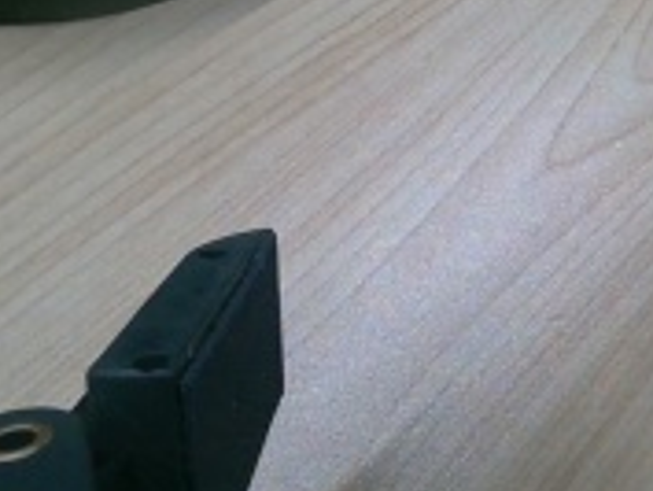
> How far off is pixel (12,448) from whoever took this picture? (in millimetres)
Estimated at 70 mm.
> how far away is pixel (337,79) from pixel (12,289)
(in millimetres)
Looks like 75 mm.
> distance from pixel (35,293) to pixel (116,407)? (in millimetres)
About 86 mm.
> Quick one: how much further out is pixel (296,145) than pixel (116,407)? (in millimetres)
It's 91 mm deeper.
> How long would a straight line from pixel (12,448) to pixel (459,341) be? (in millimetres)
Roughly 79 mm in a straight line.
